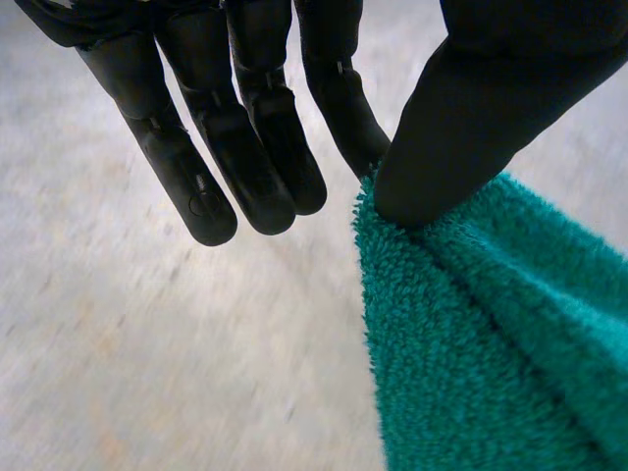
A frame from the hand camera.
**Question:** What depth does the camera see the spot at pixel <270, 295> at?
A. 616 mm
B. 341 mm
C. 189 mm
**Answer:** A

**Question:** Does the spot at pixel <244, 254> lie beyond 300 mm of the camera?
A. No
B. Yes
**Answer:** B

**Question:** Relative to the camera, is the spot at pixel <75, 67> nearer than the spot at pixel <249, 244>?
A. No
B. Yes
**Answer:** A

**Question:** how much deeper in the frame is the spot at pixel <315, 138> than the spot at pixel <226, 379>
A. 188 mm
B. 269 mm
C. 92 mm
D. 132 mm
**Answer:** B

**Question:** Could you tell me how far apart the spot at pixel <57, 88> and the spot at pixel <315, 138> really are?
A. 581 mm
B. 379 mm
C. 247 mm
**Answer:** A

